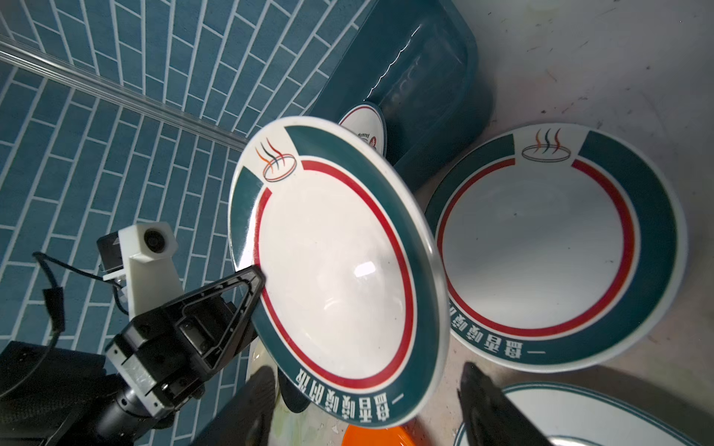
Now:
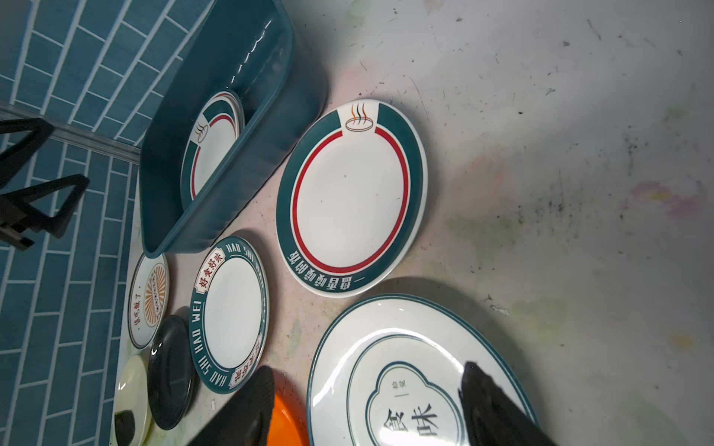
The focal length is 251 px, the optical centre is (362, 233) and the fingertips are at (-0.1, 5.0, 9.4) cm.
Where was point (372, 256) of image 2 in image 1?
[558, 326]
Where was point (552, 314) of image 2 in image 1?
out of view
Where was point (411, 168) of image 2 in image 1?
[643, 222]
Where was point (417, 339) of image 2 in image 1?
out of view
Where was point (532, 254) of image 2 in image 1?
out of view
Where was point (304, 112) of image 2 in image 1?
[466, 133]
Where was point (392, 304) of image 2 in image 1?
[591, 406]
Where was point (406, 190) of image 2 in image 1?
[630, 252]
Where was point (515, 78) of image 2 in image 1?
out of view
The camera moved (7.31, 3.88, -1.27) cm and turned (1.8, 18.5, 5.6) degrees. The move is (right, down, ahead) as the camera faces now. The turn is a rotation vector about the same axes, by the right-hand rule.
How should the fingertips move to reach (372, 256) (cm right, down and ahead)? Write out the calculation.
In image 1: (558, 326)
Lens distortion: small
With the camera's turn undone = (558, 326) rotated by (-1.8, -18.5, -5.6) degrees = (459, 306)
Parallax in x = 459 - 372 = 87 px
Pixels from centre = 459 - 362 = 97 px
Depth = (focal length * move right - pixels from centre * move ahead) / parallax = (251 * 7.31 - 97 * (-1.27)) / 87 = (1834.81 - (-123.19)) / 87 = 1958 / 87 = 22.5 cm
Right of the camera ~ 0.9 cm
Down from the camera ~ 1.9 cm
From the fingertips = (right, down, depth) - fingertips = (0.9, 1.9, 22.5) - (-0.1, 5.0, 9.4) = (1.0, -3.1, 13.1) cm
If I closed now, would that point be between the fingertips? no
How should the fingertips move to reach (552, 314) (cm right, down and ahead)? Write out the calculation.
In image 1: out of view, so can't triangulate
Estimated depth ~ 15.7 cm
Right of the camera ~ 11.9 cm
Down from the camera ~ 4.8 cm
From the fingertips = (right, down, depth) - fingertips = (11.9, 4.8, 15.7) - (-0.1, 5.0, 9.4) = (12.0, -0.2, 6.3) cm
If I closed now, would that point be between the fingertips? no
